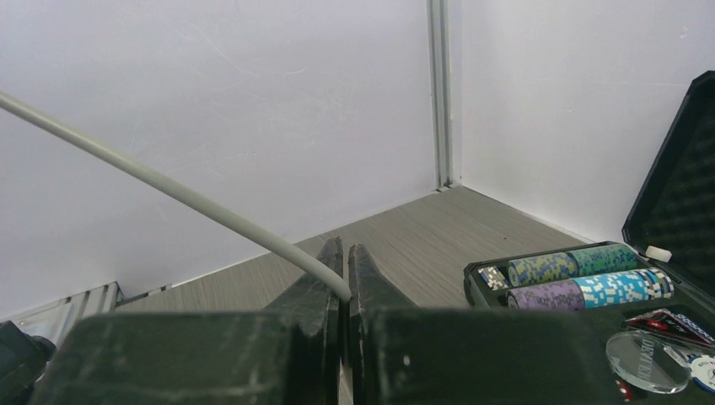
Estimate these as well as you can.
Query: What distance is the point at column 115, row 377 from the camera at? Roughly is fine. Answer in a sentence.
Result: In this image, the depth of the point at column 115, row 377 is roughly 31 mm.
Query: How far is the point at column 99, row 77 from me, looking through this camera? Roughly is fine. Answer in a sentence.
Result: The estimated depth of the point at column 99, row 77 from the camera is 550 mm.
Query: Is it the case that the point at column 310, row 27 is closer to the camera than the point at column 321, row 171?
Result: Yes
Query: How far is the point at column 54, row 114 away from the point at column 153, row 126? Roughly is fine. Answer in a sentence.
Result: A string stretched from the point at column 54, row 114 to the point at column 153, row 126 would measure 133 mm.
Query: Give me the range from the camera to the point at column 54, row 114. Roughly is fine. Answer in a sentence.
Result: The camera is separated from the point at column 54, row 114 by 544 mm.
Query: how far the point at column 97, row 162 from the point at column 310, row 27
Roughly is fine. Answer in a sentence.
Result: Going straight from the point at column 97, row 162 to the point at column 310, row 27 covers 427 mm.
